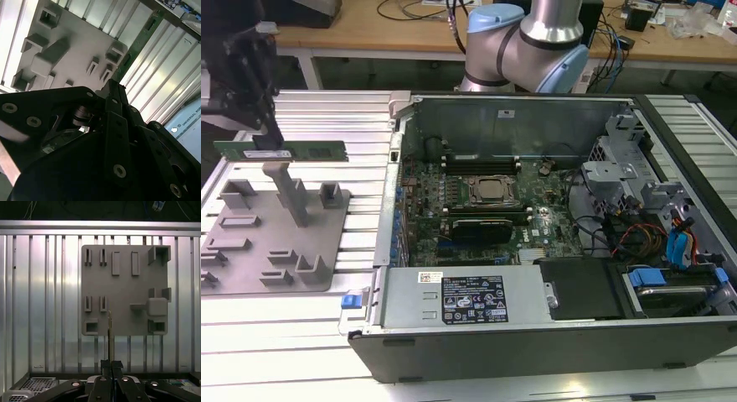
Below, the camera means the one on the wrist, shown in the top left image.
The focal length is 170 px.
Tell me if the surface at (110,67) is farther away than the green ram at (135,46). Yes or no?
Yes.

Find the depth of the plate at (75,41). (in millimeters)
Looking through the camera, the plate at (75,41) is about 365mm away.

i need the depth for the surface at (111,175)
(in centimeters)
The surface at (111,175) is at a depth of 6cm.

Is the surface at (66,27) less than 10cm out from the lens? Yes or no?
No.

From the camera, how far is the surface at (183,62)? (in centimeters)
From the lens, the surface at (183,62) is about 38cm away.

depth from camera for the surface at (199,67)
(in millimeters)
The depth of the surface at (199,67) is 388mm.

